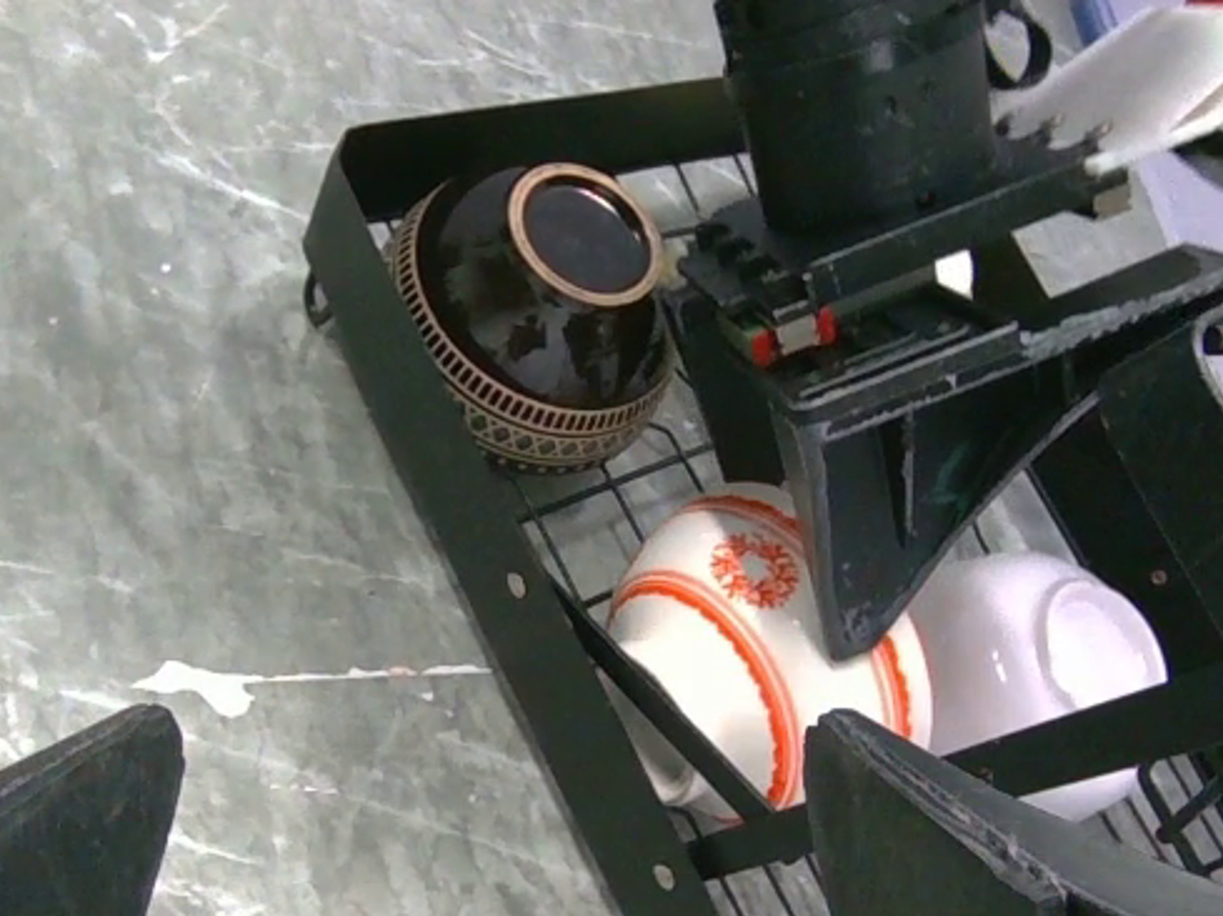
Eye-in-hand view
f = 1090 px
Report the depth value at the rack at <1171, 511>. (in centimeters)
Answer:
approximately 16.9 cm
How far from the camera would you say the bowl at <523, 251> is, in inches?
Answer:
approximately 13.0 in
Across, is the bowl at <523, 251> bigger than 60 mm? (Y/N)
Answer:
Y
